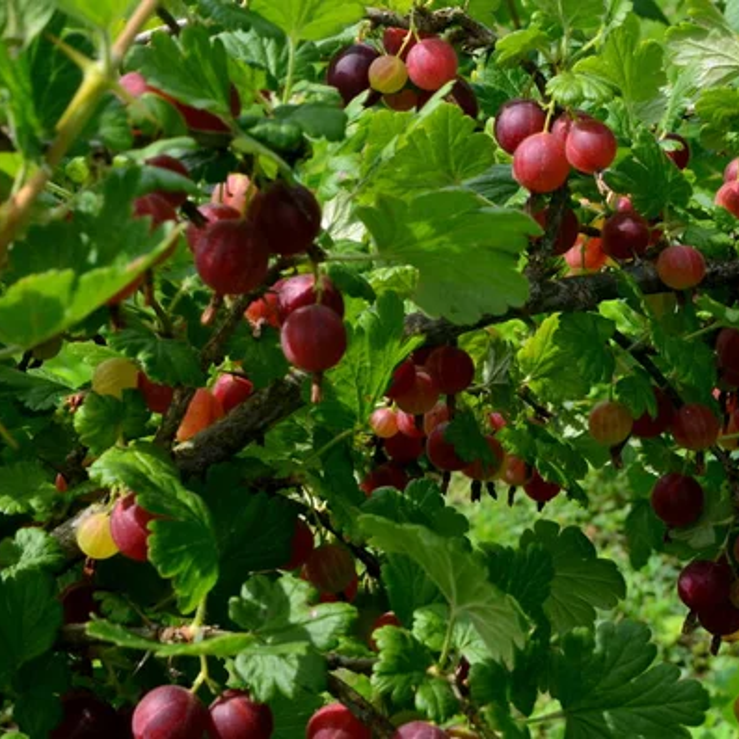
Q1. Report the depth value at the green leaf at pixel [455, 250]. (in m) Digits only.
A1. 0.471

